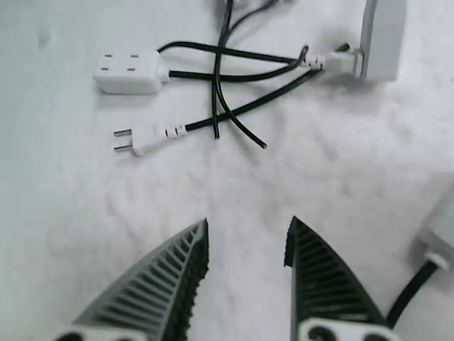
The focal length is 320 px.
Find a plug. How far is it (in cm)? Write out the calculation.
Location: (122, 74)
Edges: (94, 72), (168, 72)
Size in pixels = 168 - 94 = 74 px
Physical size ≈ 5.4 cm
Distance from the camera = focal length * physical size / size in pixels = 320 * 5.4 / 74 = 23.4 cm
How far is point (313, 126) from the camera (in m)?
0.209
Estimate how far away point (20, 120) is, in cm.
27.1
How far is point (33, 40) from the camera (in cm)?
30.3
